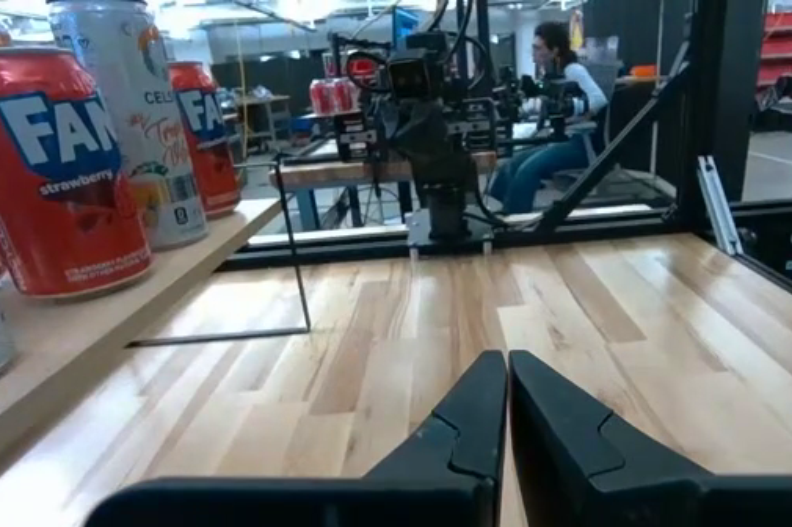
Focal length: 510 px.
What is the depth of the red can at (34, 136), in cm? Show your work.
Physical size ~ 11.6 cm
Endpoints: (9, 49), (80, 293)
Apparent size = sqrt((80 - 9)**2 + (293 - 49)**2) = 254 px
Depth = focal length * physical size / apparent size = 510 * 11.6 / 254 = 23.3 cm
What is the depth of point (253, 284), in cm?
70.4
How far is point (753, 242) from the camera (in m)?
0.761
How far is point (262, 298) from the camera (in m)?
0.651
